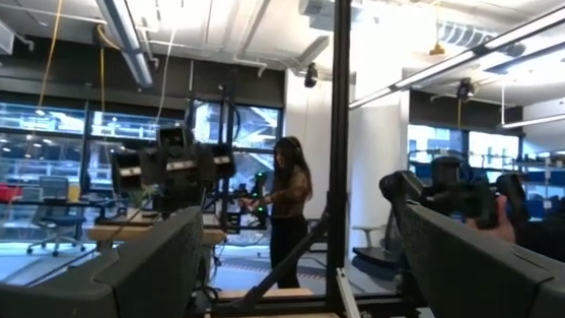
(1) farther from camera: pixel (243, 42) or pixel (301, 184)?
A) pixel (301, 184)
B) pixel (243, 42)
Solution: B)
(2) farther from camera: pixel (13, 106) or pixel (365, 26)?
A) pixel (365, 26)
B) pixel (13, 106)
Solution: B)
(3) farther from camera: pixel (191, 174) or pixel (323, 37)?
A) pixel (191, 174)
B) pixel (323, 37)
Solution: B)
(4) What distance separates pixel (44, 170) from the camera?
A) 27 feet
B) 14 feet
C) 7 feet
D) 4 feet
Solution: B)
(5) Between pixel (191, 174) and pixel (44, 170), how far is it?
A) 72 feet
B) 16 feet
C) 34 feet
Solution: B)
